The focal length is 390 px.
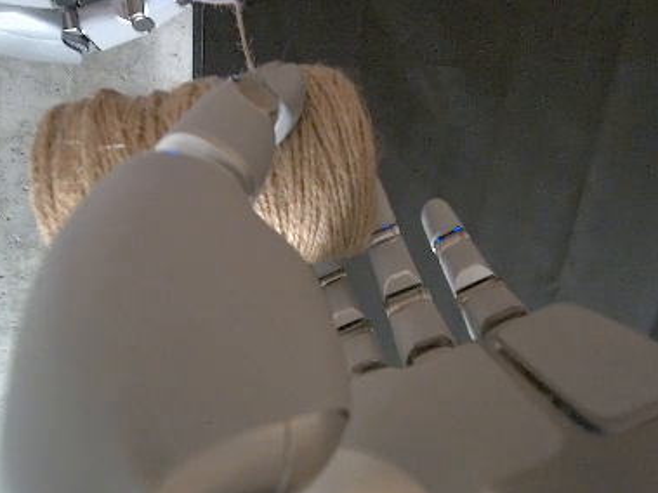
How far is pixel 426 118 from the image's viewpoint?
0.482 meters

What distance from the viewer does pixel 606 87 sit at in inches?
14.52

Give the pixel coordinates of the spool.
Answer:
(101,151)

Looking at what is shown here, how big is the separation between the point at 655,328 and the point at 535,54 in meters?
0.263

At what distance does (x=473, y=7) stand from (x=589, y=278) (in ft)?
0.941

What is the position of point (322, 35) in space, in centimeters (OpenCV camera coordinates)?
(-1.2, -27.5, 57.7)

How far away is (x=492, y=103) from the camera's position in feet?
1.417

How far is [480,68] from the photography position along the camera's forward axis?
0.439 m

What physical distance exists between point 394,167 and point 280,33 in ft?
0.945

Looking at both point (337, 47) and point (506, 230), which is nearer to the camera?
point (506, 230)

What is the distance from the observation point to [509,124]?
42.3 cm

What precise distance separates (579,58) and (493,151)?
10.1 centimetres

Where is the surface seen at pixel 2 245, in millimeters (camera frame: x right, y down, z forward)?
(-563, 0, 650)

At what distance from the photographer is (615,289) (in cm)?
37.1

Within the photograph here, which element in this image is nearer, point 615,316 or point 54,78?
point 615,316

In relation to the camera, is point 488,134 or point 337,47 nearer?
point 488,134

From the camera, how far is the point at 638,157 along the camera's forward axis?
35.7 cm

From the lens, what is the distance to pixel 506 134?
425 mm
